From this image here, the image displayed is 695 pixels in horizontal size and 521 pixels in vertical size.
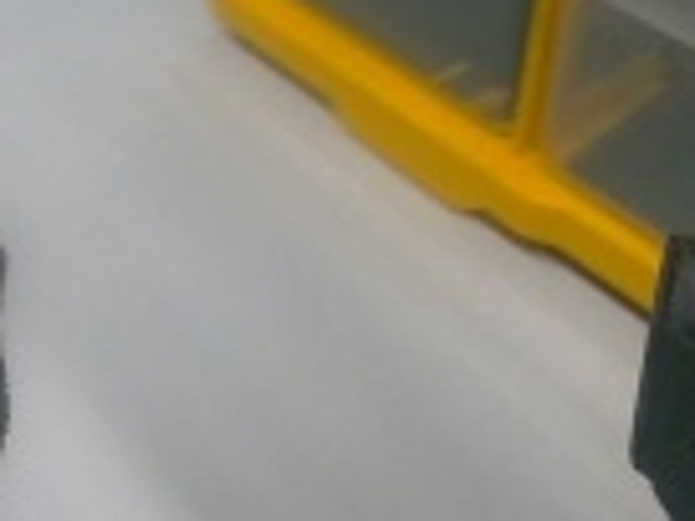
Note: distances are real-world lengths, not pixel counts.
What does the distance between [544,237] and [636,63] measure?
0.059m

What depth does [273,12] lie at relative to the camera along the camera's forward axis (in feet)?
1.183

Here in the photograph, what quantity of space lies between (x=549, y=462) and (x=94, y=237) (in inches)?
5.63

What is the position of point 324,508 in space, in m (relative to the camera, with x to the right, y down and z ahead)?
(-0.006, 0.058, 0.263)

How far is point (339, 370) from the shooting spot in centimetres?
29.2

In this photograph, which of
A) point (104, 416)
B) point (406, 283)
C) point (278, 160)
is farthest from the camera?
point (278, 160)

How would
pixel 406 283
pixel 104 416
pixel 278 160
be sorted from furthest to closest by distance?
pixel 278 160 > pixel 406 283 > pixel 104 416

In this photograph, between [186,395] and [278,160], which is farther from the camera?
[278,160]

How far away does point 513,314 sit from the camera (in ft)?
1.004

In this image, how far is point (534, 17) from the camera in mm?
283

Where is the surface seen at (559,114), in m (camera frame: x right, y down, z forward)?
(0.053, -0.038, 0.295)

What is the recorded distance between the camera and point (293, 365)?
0.292 meters

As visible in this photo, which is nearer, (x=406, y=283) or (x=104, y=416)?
(x=104, y=416)

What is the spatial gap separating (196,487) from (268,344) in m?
0.047

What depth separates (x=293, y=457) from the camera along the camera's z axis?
27.3cm

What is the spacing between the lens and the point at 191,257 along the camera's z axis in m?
0.318

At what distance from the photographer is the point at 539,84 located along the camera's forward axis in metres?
0.293

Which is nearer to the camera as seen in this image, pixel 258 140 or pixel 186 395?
pixel 186 395

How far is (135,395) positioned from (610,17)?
148mm

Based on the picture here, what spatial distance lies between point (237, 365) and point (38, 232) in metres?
0.079

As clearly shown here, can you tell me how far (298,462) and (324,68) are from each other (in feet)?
0.434

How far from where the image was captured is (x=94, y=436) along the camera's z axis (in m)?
0.275

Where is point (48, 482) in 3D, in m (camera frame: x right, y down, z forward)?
(-0.073, 0.054, 0.265)
